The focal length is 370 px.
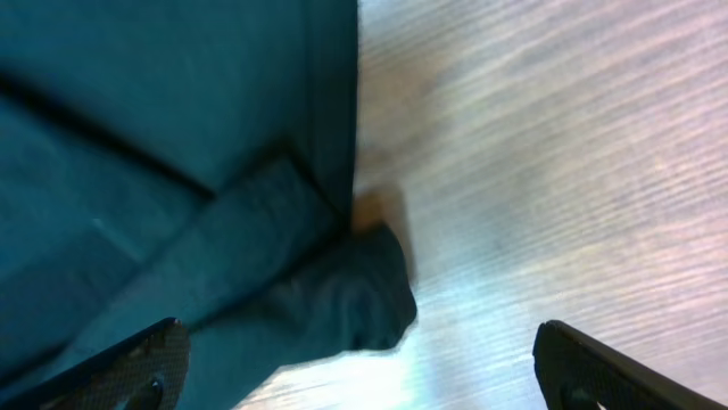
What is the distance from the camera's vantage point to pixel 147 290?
0.663 ft

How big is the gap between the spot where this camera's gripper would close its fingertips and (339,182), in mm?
100

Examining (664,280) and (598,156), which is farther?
(664,280)

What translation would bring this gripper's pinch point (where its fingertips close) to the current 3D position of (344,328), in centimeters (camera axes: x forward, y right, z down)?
(10.9, -0.9, 3.4)

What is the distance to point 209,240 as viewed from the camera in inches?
7.49

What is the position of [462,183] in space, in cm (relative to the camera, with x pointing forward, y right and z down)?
(18.4, 5.1, -1.0)

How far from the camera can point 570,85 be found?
0.17 meters

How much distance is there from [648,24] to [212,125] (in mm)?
197

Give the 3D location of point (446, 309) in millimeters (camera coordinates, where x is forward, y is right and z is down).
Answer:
(216, 50, 62)

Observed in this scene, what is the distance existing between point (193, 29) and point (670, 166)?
233 millimetres

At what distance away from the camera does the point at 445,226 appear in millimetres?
194

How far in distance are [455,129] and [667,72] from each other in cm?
9.6

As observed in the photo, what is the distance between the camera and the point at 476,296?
0.695 feet

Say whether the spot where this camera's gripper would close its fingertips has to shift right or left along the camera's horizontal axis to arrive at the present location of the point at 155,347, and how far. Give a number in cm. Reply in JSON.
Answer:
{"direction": "left", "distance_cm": 4.5}

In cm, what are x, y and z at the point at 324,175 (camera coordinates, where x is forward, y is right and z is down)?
(18.2, -1.8, -1.4)

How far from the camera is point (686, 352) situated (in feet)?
0.76

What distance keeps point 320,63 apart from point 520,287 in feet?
0.53

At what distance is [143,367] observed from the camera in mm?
76

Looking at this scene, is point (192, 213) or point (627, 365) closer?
point (627, 365)

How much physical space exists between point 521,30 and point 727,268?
0.598ft

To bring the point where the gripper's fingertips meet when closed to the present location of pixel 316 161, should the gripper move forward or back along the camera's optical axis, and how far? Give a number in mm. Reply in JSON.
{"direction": "forward", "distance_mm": 85}

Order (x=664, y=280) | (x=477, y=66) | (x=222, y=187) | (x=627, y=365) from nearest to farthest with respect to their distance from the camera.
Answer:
(x=627, y=365) → (x=477, y=66) → (x=222, y=187) → (x=664, y=280)

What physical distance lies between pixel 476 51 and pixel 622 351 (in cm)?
20.8

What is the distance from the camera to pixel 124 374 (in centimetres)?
7.0

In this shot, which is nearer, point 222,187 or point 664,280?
point 222,187

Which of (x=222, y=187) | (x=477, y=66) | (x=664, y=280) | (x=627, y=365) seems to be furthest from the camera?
(x=664, y=280)

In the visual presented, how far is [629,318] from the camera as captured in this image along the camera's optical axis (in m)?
0.22
